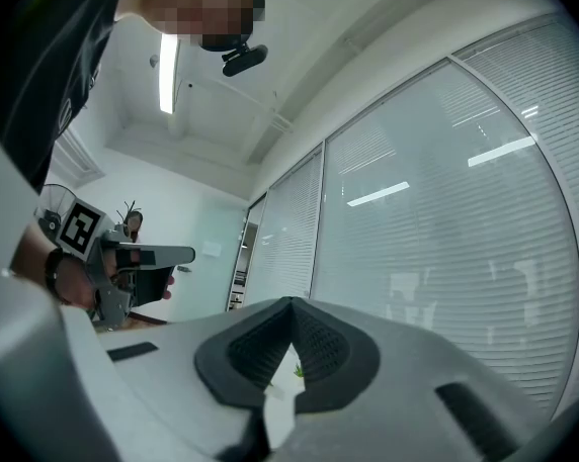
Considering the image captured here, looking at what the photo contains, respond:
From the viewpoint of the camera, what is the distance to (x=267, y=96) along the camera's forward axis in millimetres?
1763

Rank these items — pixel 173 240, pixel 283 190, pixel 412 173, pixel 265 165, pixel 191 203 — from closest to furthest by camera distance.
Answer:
pixel 412 173 → pixel 283 190 → pixel 173 240 → pixel 191 203 → pixel 265 165

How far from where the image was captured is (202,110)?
2.046 m

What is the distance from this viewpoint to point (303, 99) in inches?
71.78

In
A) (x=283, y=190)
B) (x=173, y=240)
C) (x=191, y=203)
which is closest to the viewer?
(x=283, y=190)

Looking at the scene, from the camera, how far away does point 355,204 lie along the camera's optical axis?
76.8 cm

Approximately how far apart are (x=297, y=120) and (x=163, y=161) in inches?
104.03

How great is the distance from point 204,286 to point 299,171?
2280mm

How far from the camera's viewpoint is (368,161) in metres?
0.751

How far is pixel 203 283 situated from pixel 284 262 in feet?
6.084

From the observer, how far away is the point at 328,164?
1085mm

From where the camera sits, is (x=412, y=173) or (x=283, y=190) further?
(x=283, y=190)

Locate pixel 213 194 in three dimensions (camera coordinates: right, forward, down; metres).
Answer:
(-1.425, 2.625, -0.671)

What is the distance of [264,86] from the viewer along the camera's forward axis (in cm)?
162.0

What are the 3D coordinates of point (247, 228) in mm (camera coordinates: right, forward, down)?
(-793, 2824, -36)

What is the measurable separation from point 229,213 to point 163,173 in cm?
146.5

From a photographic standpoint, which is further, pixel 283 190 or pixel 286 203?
pixel 283 190

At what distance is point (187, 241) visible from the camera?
226.7cm

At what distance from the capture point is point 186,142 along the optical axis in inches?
102.34

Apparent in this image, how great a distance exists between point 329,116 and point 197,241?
2570mm

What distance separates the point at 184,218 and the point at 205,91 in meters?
2.134

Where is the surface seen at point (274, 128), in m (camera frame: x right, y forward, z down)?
(-0.271, 2.449, -1.863)
